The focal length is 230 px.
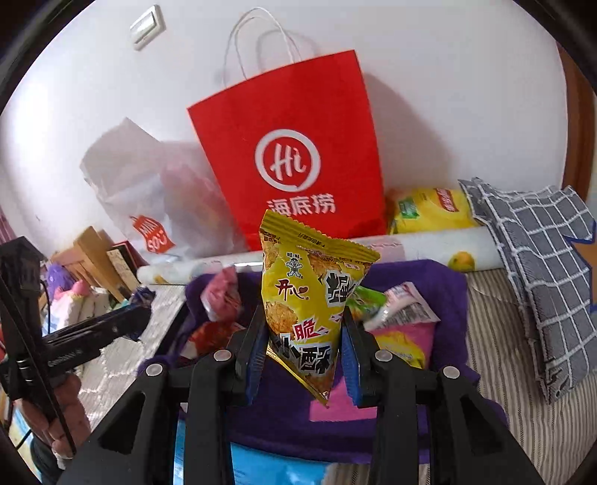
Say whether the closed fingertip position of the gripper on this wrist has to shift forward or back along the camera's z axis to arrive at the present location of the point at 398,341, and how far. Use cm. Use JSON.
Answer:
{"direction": "forward", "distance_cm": 2.4}

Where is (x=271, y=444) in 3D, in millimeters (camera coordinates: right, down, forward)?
(-24, 147, 132)

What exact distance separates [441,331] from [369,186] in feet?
0.600

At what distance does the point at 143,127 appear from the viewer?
35.4cm

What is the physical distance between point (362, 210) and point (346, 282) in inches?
8.25

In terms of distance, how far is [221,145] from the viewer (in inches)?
10.62

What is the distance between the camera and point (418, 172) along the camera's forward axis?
0.339 metres

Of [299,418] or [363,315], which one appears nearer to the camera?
[299,418]

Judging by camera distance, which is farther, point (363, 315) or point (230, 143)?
point (230, 143)

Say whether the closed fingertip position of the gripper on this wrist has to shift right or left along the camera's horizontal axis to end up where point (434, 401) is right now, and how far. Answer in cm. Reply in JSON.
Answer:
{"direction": "right", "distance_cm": 4.4}

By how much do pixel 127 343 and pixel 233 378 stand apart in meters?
0.389

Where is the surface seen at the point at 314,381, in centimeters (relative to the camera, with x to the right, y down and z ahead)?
(0.6, 6.2, 10.0)

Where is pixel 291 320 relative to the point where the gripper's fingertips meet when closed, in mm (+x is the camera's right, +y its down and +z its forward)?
(-6, -8, -35)

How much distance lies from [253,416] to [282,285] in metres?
0.173

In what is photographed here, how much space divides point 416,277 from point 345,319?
177 mm

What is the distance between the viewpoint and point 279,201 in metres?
0.312

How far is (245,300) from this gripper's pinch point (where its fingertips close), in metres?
0.193

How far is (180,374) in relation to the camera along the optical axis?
0.068 metres

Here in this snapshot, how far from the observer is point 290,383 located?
20.3 centimetres

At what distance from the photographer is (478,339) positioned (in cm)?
17.8

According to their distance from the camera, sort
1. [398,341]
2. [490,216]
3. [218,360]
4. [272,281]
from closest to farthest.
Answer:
[218,360]
[272,281]
[398,341]
[490,216]

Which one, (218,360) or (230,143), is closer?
(218,360)

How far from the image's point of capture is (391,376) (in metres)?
0.063

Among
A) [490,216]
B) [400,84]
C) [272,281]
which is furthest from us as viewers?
[400,84]

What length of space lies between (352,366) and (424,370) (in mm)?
28

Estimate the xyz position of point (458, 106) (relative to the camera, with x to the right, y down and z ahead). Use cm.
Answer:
(24.4, -23.2, 24.4)

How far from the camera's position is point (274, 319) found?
0.097 metres
